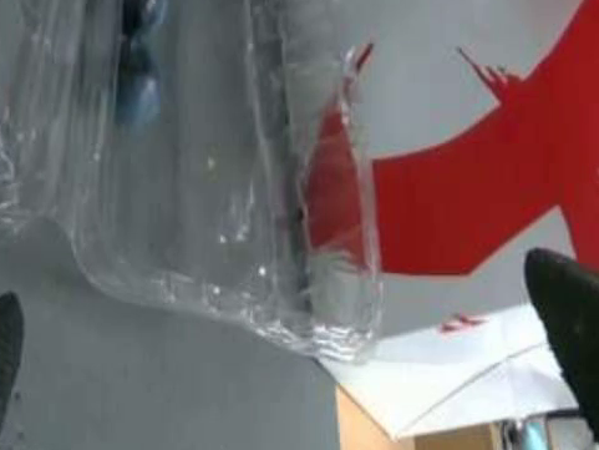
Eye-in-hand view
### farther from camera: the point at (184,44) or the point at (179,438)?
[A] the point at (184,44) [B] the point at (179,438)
[A] the point at (184,44)

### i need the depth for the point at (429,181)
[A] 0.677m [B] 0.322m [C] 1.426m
[B] 0.322m

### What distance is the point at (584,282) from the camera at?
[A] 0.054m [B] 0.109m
[B] 0.109m

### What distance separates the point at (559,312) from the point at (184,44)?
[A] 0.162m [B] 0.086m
[A] 0.162m

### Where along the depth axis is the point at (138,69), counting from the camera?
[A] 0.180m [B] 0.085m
[A] 0.180m

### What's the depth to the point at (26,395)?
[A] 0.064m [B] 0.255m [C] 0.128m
[C] 0.128m

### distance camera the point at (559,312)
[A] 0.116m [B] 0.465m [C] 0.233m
[A] 0.116m

